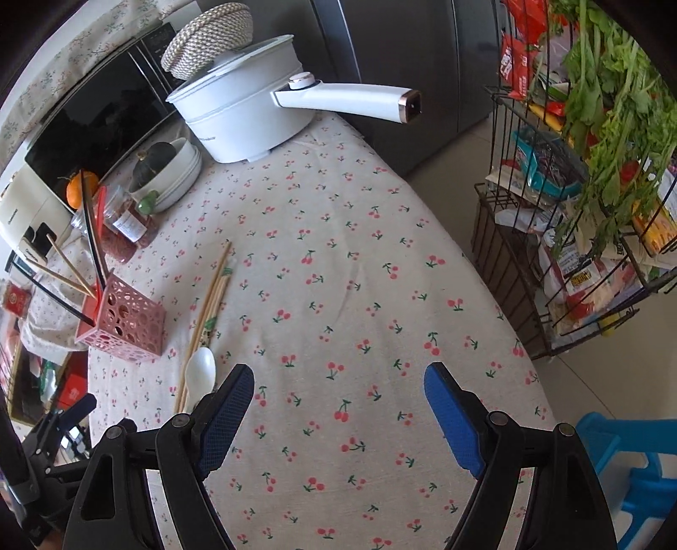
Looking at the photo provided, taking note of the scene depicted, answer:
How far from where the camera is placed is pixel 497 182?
303 mm

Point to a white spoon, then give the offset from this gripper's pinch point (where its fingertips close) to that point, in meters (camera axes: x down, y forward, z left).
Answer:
[200,375], offset (0.040, 0.093, 0.139)

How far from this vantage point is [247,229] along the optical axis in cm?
30.8

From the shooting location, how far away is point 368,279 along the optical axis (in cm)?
23.4

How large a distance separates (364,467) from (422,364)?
0.294ft

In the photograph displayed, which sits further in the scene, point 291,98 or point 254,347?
point 291,98

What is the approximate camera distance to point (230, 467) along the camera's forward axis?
18.4 centimetres

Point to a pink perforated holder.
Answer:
[123, 324]

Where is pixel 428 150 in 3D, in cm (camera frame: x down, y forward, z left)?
(-43.7, 65.8, -26.2)

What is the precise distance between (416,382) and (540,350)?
0.753ft

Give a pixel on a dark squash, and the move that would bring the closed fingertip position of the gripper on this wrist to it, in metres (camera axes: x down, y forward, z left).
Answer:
(150, 163), offset (-0.276, 0.197, 0.340)

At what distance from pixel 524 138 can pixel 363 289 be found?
260 millimetres

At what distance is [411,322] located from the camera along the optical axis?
20.5 centimetres

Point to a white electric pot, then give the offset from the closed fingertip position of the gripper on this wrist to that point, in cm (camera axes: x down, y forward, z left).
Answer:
(241, 110), offset (-30.4, 15.4, 14.3)

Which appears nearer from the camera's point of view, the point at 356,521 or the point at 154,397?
the point at 356,521

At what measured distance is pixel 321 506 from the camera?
15.2 cm

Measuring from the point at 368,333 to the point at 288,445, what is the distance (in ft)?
0.38

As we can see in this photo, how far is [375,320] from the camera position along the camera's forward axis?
0.21 m

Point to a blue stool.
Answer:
[645, 436]

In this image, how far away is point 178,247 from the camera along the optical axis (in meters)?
0.33

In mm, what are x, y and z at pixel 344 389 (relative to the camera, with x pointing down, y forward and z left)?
(72, 195, -3)

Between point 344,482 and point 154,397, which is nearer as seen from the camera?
point 344,482
